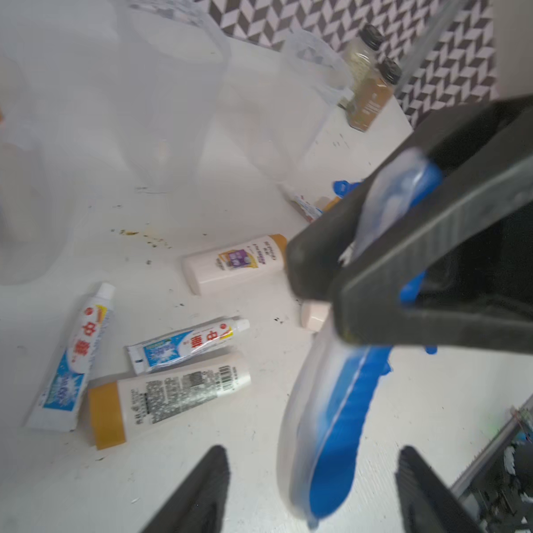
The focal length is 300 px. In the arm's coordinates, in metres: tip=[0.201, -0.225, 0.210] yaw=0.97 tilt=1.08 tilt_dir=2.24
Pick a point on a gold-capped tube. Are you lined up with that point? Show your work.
Gold-capped tube: at (178, 391)
Where the gripper would land if it went straight down: (182, 464)
Offset right in the picture ≈ -0.016 m
Offset up in the picture ≈ 0.047 m
Picture right, in the arm's axes = (cos(yaw), sin(yaw)) = (cos(0.97), sin(0.97)) = (0.565, 0.825)
Picture up, in the arm's axes = (-sin(yaw), cos(yaw)) = (-0.825, 0.565)
Move = offset right × picture right + offset up × picture up = -0.016 × (0.565, 0.825) + 0.047 × (-0.825, 0.565) = (-0.048, 0.013) m
Target = tip + move = (0.201, -0.225) + (-0.048, 0.013) = (0.153, -0.212) m
Distance to move = √((-0.048)² + 0.013²) = 0.050 m
Lined up (within 0.02 m)? 0.050 ≥ 0.02, so no
